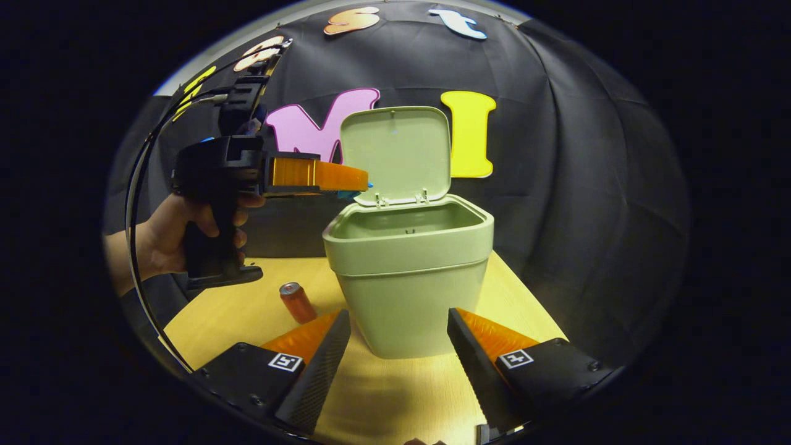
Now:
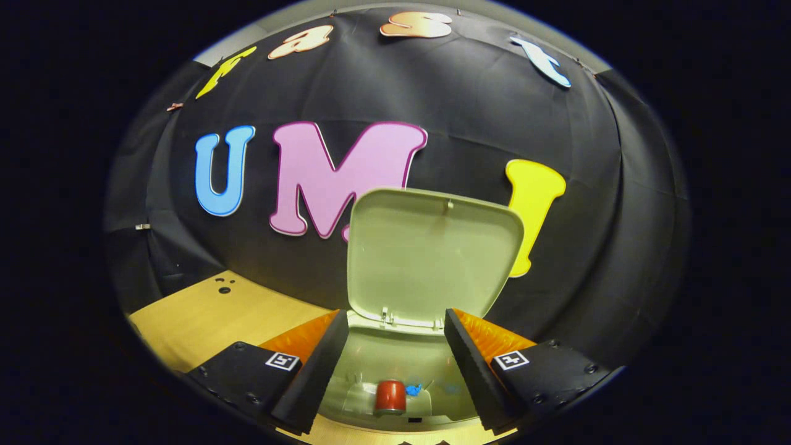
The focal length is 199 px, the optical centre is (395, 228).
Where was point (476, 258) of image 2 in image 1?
[423, 139]
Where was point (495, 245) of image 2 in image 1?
[433, 129]
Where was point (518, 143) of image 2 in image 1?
[447, 82]
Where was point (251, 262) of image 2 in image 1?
[266, 233]
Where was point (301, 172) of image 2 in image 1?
[295, 138]
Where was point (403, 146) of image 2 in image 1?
[364, 102]
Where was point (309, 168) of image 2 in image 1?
[300, 134]
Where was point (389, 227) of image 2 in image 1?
[365, 132]
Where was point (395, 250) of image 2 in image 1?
[372, 144]
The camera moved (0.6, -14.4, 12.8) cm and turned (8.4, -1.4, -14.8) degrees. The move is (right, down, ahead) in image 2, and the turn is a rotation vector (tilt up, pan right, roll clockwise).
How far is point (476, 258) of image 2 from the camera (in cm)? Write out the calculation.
Same point in image 1: (423, 139)
Lens distortion: too large to triangulate
Depth ≈ 19.7 cm
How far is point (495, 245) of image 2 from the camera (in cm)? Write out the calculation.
Same point in image 1: (433, 129)
Lens distortion: too large to triangulate
Depth ≈ 18.9 cm
